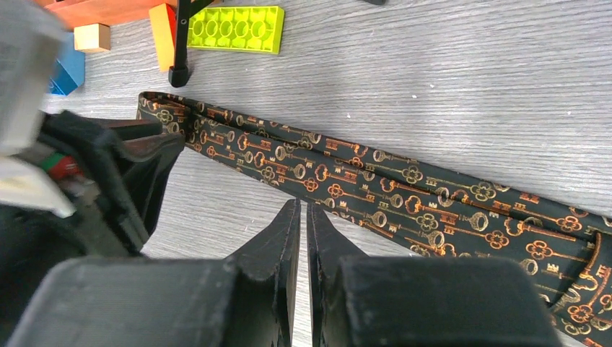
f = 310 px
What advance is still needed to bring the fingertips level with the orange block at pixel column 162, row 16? 19.9cm forward.
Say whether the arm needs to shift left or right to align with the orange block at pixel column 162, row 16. Left, I think.
